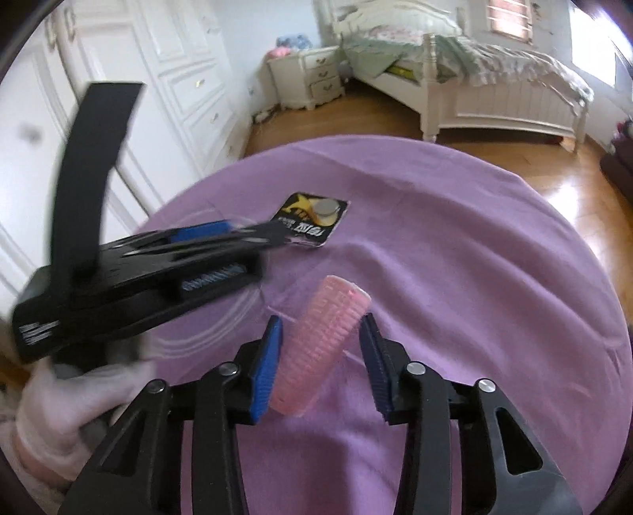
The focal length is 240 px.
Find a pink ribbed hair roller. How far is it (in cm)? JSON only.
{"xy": [321, 345], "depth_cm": 11.3}
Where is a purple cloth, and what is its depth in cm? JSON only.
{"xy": [495, 277], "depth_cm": 13.4}
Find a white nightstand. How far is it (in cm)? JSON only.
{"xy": [313, 75], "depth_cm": 176.8}
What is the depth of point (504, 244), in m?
0.144
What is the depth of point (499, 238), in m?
0.148
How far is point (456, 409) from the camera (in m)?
0.063
